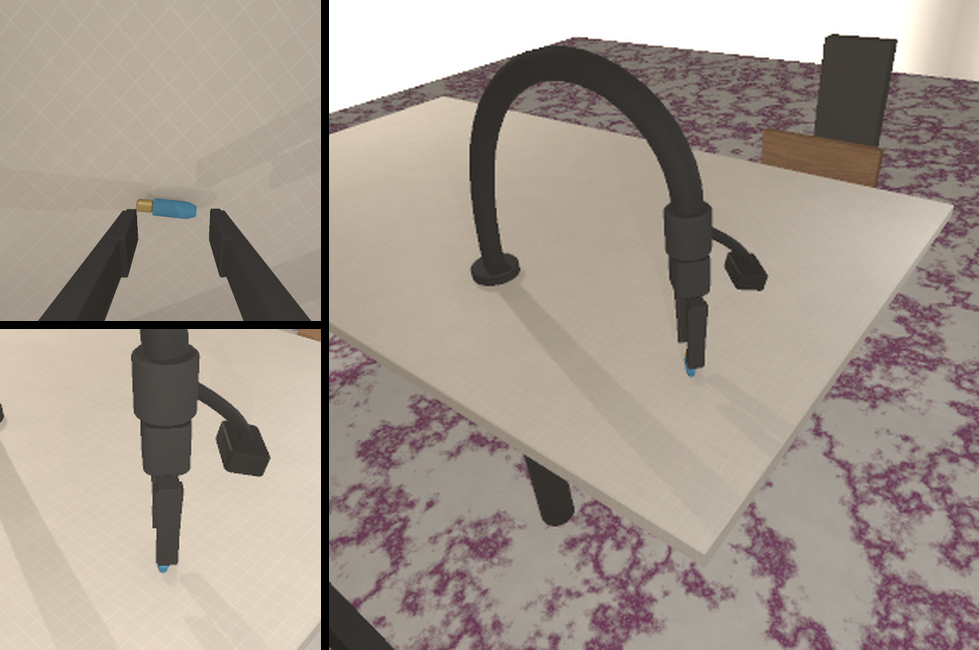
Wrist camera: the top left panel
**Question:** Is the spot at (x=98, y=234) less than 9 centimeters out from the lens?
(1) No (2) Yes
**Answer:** 1

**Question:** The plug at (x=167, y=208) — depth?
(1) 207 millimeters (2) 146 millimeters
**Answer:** 2

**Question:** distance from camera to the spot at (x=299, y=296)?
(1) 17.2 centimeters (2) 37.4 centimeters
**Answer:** 1

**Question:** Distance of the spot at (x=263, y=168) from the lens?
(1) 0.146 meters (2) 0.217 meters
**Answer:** 1

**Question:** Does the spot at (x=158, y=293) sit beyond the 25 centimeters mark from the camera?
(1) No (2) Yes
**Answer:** 1

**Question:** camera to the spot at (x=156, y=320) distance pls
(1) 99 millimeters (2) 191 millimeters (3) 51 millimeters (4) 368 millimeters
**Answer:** 2

